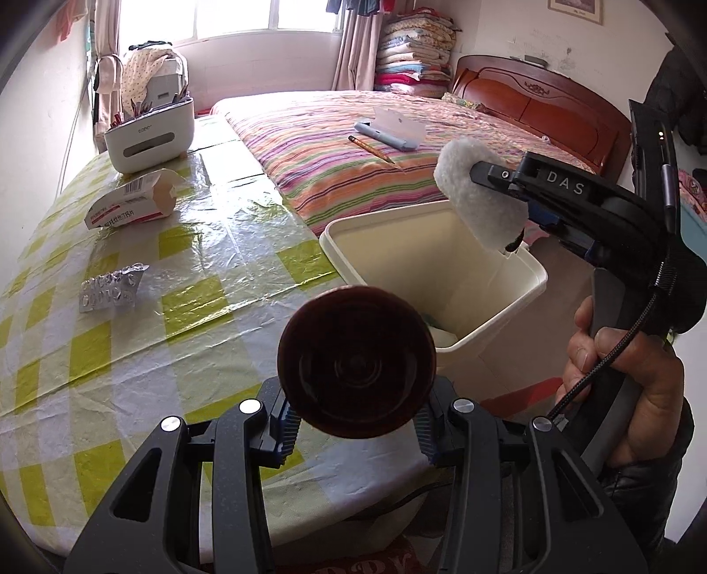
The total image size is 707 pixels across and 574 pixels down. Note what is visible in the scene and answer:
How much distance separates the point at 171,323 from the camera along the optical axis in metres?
0.175

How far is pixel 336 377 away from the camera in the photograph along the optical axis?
8.9 cm

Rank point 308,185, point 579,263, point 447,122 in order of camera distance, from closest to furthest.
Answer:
point 308,185 → point 447,122 → point 579,263

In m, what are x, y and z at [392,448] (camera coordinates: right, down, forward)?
(0.021, 0.089, 0.133)

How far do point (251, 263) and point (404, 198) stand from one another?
301 mm

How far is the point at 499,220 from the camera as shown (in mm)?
175

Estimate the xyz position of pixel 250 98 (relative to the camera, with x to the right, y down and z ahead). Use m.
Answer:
(-0.521, -0.959, 1.039)

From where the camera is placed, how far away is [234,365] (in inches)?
6.32

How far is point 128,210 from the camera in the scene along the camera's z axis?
0.769 feet

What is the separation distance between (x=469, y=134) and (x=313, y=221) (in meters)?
0.762

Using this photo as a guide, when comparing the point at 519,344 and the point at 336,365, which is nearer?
the point at 336,365

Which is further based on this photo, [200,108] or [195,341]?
[200,108]

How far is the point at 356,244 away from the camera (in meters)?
0.284

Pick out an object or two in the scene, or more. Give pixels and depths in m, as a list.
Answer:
- white organiser (148, 135): 0.339 m
- striped bed (354, 177): 0.387 m
- green-check tablecloth (186, 309): 0.186 m
- pencil (371, 149): 0.449 m
- torn medicine box (133, 201): 0.226 m
- cream trash bin (499, 318): 0.197 m

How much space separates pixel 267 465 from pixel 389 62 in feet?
10.127

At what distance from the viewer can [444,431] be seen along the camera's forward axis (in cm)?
7.1

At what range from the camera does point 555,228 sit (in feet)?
0.555

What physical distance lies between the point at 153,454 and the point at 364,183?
1.336ft
